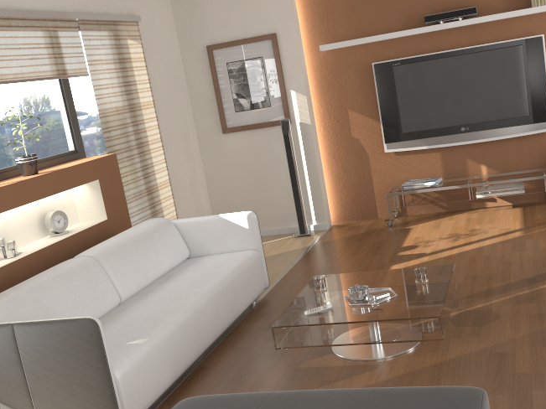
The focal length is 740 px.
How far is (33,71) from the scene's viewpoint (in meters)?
5.29

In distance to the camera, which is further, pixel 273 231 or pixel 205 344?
pixel 273 231

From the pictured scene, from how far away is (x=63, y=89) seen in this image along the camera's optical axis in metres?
6.01

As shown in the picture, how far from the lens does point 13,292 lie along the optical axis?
4.01 meters

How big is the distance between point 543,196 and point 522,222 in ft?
2.68

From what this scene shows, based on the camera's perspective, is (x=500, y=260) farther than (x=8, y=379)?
Yes

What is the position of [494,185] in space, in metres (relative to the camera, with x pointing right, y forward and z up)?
(2.12, 7.02, 0.18)

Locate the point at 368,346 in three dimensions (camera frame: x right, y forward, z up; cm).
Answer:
(55, 420, -81)

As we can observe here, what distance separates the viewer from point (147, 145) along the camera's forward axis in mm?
6696

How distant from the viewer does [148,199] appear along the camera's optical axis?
21.6 ft

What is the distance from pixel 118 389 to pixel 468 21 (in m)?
4.80

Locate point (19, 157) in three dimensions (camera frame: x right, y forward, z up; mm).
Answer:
(-1719, 5157, 320)

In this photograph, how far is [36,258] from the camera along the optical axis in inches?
195

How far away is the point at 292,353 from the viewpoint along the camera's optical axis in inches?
171

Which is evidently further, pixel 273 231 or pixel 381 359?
pixel 273 231

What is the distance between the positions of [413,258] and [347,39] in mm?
2524

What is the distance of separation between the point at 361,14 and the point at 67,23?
286 cm

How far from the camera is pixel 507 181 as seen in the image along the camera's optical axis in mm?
6696

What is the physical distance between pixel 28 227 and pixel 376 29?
3.80m

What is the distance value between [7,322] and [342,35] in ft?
15.6

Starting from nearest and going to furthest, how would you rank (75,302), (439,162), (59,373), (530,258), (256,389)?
1. (59,373)
2. (256,389)
3. (75,302)
4. (530,258)
5. (439,162)

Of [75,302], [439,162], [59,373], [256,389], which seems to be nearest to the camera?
[59,373]

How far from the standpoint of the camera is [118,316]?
440 centimetres
